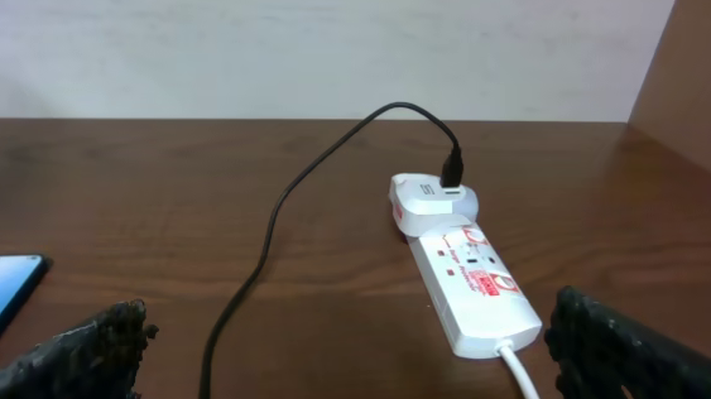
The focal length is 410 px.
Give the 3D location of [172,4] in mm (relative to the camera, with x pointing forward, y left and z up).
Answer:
(493, 230, 245)

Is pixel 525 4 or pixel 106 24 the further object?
pixel 525 4

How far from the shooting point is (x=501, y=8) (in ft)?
1.834

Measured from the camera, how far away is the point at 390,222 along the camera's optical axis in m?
0.407

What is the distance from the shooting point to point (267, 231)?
1.187 feet

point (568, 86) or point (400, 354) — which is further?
point (568, 86)

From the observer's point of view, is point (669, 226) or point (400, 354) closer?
point (400, 354)

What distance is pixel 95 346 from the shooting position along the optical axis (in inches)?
3.00

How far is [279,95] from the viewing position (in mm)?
577

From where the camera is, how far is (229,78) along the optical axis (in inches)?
21.77

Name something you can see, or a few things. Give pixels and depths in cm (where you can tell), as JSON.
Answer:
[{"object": "socket", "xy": [471, 283], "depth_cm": 31.2}, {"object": "cable", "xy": [270, 235]}]

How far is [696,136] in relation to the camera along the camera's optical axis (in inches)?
22.86

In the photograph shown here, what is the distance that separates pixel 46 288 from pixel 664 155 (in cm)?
73.6

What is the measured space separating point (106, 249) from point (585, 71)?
0.673 m

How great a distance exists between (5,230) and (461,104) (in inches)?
22.70

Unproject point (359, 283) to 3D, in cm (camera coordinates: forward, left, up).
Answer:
(33.5, -0.2, -6.8)

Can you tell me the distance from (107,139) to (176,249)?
0.856ft

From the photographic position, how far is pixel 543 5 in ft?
1.856
